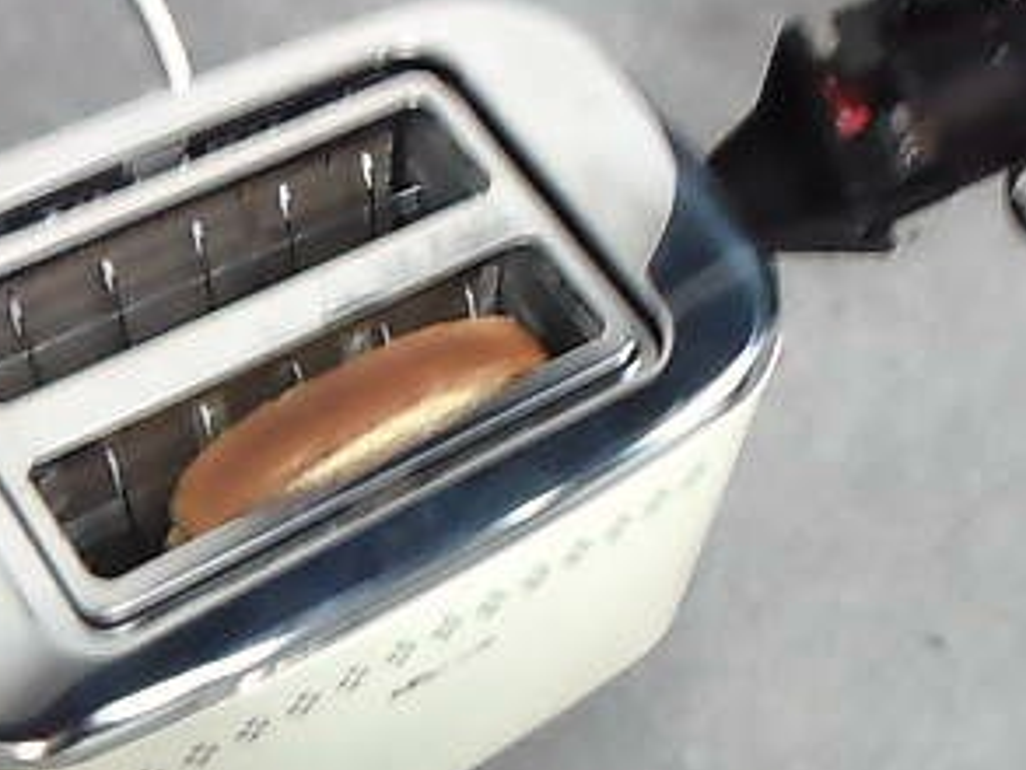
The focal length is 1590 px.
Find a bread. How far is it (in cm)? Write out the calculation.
Pixel: (330, 428)
Opposite edges: (326, 375), (371, 466)
Size in pixels = √((371 − 326)² + (466 − 375)²) = 102 px
Real size ≈ 2.5 cm
Depth = focal length × real size ÷ size in pixels = 1590 × 2.5 ÷ 102 = 39.0 cm
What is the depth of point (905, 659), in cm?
57.2
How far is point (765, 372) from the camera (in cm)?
40.3
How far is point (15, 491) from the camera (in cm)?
35.5
